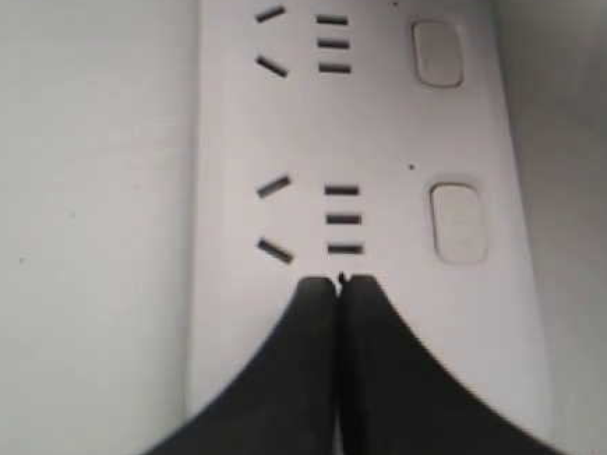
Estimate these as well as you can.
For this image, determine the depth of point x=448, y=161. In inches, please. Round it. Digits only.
6
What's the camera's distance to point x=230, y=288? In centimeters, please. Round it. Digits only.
13
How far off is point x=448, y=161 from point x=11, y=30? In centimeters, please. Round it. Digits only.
11
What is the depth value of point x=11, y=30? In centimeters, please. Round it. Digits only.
16
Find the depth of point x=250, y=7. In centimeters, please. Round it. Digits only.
15
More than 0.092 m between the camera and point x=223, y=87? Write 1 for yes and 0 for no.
1
